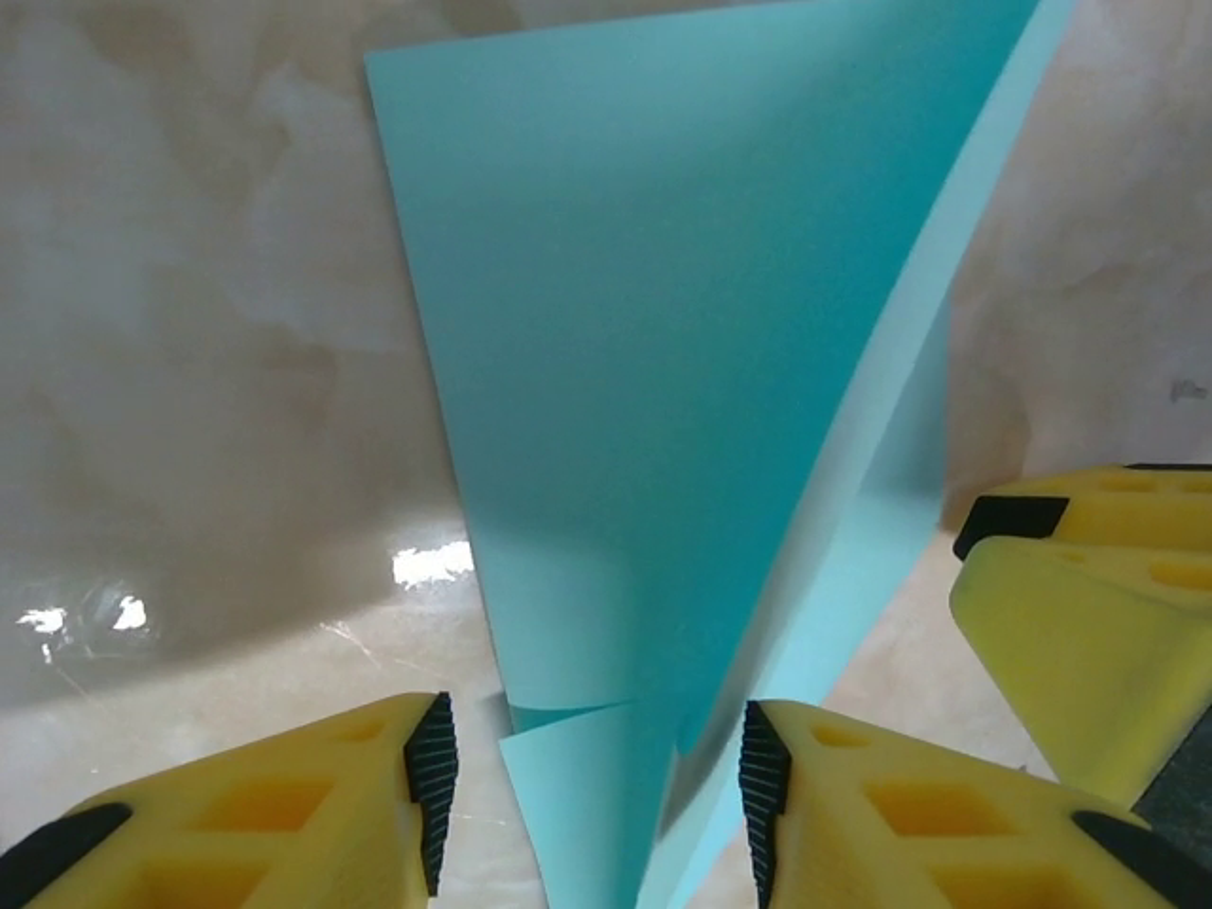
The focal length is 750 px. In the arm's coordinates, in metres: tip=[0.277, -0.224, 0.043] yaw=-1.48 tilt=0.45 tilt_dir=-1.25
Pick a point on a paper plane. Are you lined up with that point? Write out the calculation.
Paper plane: pixel (682, 379)
Where the gripper would land: (517, 613)
Error right in the picture ≈ 0.027 m
Error up in the picture ≈ 0.036 m
Picture right, in the arm's axes = (cos(yaw), sin(yaw)) = (cos(-1.48), sin(-1.48)) = (0.091, -0.996)
Picture up, in the arm's axes = (-sin(yaw), cos(yaw)) = (0.996, 0.091)
Move = error right × picture right + error up × picture up = 0.027 × (0.091, -0.996) + 0.036 × (0.996, 0.091) = (0.038, -0.024) m
New position = tip + move = (0.277, -0.224) + (0.038, -0.024) = (0.315, -0.248) m
Distance to move = √(0.038² + (-0.024)²) = 0.045 m
Lined up (within 0.02 m)? 0.045 ≥ 0.02, so no
